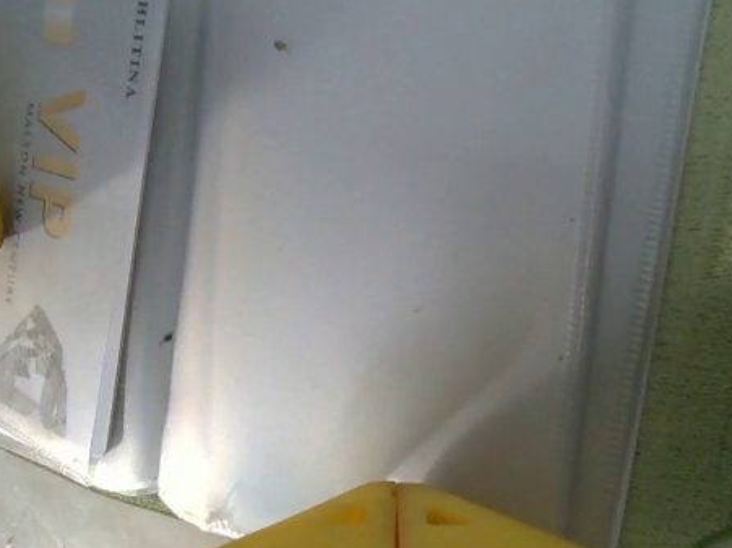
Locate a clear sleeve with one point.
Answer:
(393, 205)

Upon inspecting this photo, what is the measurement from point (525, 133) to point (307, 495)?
2.58 inches

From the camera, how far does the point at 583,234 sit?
0.088 metres

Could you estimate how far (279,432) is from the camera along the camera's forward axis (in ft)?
0.344

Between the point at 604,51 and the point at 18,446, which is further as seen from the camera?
the point at 18,446

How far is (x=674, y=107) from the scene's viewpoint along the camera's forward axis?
0.083m

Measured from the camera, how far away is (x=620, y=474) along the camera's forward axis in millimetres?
87

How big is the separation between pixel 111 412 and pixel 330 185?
0.057 meters

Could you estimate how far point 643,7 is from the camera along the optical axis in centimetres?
8.4

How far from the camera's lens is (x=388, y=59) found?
9.5cm

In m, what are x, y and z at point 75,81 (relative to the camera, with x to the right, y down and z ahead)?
(-0.051, -0.034, 0.113)

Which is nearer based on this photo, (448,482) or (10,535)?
(448,482)

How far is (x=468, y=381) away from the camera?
95 millimetres

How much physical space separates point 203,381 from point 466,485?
48 millimetres

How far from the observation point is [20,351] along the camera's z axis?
0.400 ft

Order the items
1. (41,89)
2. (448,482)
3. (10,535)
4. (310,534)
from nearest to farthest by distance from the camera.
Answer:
(310,534)
(448,482)
(41,89)
(10,535)

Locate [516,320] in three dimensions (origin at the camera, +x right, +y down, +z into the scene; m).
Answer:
(0.022, 0.007, 0.092)

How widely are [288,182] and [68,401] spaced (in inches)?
2.26
